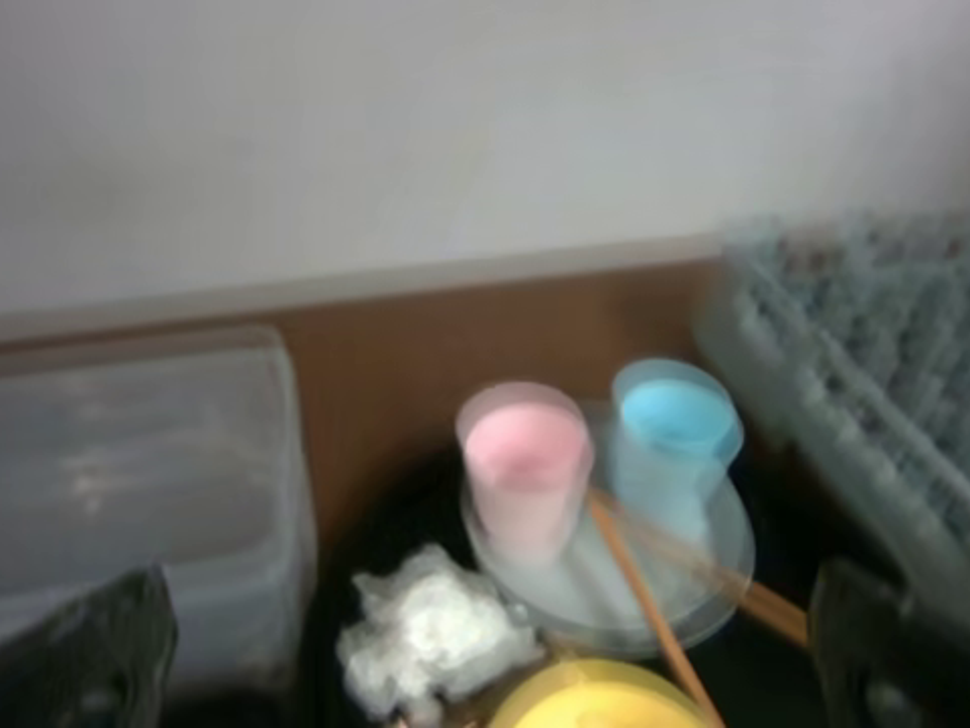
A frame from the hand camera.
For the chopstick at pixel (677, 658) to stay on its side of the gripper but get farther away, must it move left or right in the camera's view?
right
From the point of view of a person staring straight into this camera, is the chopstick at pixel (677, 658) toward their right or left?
left
